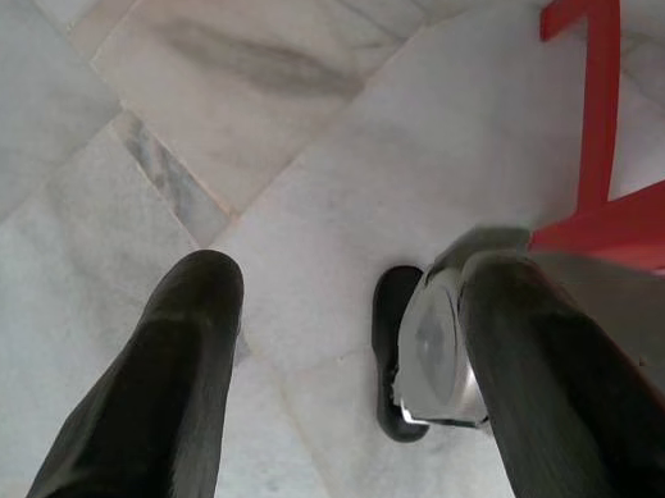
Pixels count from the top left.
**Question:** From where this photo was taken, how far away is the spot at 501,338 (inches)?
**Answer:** It's 3.3 in away.

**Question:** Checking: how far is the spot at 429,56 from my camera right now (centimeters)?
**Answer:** About 61.9 cm.

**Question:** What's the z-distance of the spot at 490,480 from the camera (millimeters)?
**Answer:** 594 mm.

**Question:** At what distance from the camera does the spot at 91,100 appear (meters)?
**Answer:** That's 0.623 m.

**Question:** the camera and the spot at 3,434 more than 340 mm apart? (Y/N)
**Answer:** Y.

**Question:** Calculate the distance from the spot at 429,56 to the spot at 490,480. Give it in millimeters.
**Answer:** That's roughly 497 mm.

